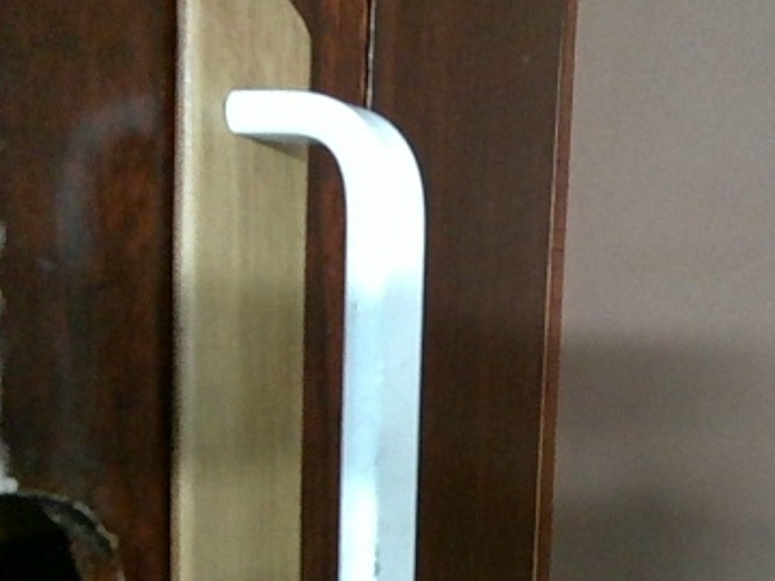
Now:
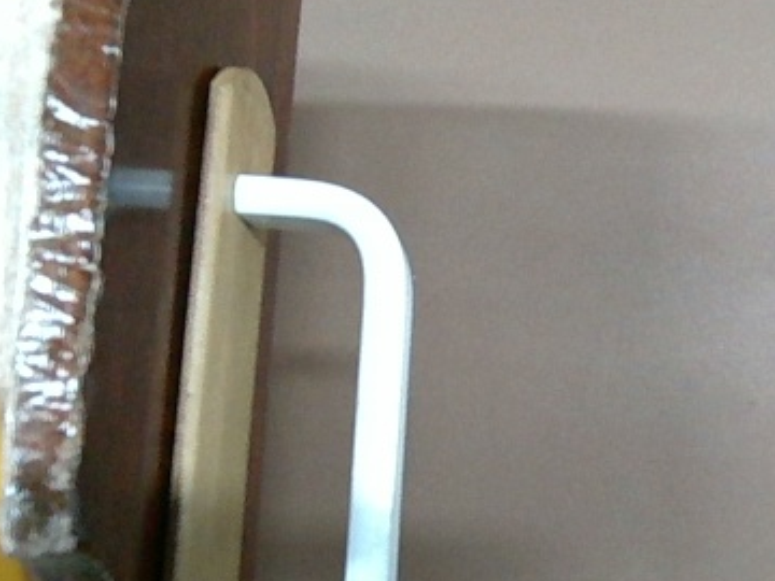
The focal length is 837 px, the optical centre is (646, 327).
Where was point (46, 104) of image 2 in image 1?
moved
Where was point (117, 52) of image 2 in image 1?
moved
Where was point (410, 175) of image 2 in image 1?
out of view
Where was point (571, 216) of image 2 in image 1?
out of view
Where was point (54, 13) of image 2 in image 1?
moved
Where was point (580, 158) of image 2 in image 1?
out of view
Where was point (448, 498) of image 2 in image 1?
out of view
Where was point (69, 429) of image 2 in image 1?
moved
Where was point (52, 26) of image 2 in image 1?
moved
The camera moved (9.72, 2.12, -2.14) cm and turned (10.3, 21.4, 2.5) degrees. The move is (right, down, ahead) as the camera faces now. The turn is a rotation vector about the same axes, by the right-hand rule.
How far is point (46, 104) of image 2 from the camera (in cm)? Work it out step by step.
Match in image 1: it moved, so can't triangulate
Depth ~ 11.5 cm
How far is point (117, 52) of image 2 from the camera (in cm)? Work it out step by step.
Match in image 1: it moved, so can't triangulate
Depth ~ 11.6 cm
